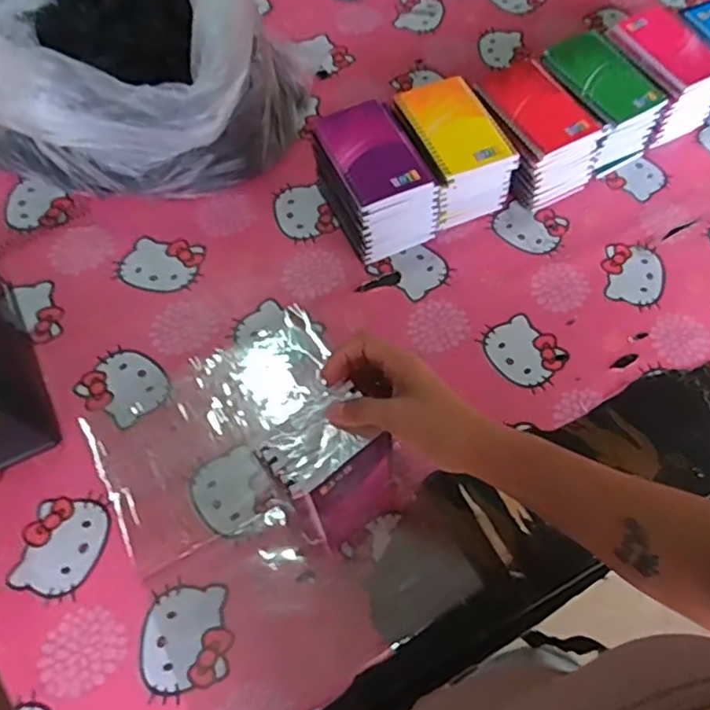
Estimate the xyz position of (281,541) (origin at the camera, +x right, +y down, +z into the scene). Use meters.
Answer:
(-0.064, 0.168, 0.572)

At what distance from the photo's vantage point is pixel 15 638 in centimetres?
54.2

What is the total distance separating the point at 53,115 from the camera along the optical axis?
644mm

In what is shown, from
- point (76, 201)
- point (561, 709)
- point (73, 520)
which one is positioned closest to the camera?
point (561, 709)

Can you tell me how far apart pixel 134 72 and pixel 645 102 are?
22.12 inches

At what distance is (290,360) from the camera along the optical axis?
0.648m

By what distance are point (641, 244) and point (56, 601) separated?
0.701 meters

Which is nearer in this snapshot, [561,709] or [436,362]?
[561,709]

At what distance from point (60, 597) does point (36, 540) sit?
5.6 centimetres

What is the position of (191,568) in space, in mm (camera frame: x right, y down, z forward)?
(-140, 186, 562)

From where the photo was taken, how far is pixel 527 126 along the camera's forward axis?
2.198ft

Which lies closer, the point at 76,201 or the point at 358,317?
the point at 358,317

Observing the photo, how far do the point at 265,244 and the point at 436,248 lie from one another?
196 mm

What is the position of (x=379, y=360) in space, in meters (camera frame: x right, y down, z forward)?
(0.020, 0.004, 0.473)

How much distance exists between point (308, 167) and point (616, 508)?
21.34 inches

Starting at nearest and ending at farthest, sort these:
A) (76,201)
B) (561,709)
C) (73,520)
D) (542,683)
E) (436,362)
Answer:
1. (561,709)
2. (542,683)
3. (73,520)
4. (436,362)
5. (76,201)

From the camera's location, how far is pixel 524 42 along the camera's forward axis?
2.905 ft

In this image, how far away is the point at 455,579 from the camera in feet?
1.814

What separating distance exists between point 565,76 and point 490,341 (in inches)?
13.25

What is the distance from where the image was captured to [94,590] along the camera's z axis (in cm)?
55.9

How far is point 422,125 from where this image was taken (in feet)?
2.198

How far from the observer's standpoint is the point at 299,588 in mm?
555

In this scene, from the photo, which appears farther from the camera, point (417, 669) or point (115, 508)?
point (115, 508)
